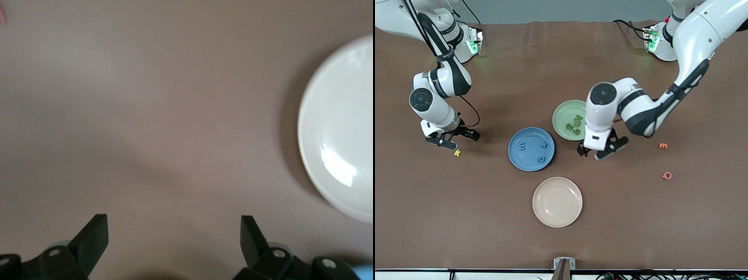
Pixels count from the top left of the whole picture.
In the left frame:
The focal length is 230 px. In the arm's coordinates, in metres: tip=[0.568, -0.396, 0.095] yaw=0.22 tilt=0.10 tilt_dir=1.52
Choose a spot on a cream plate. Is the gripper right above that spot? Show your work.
Cream plate: at (344, 134)
Going straight down, the gripper lands at: (177, 196)
Gap right in the picture: about 0.193 m
Gap up in the picture: about 0.067 m
Picture right, in the arm's axes = (cos(yaw), sin(yaw)) = (cos(0.22), sin(0.22)) = (0.976, 0.218)
Picture up, in the arm's axes = (-sin(yaw), cos(yaw)) = (-0.218, 0.976)
Move = gap right * picture right + gap up * picture up = 0.193 * (0.976, 0.218) + 0.067 * (-0.218, 0.976) = (0.174, 0.107) m
Goal = tip + move = (0.568, -0.396) + (0.174, 0.107) = (0.742, -0.289) m
Distance to move = sqrt(0.174^2 + 0.107^2) = 0.204 m
Lined up (within 0.02 m)? 0.204 >= 0.02, so no
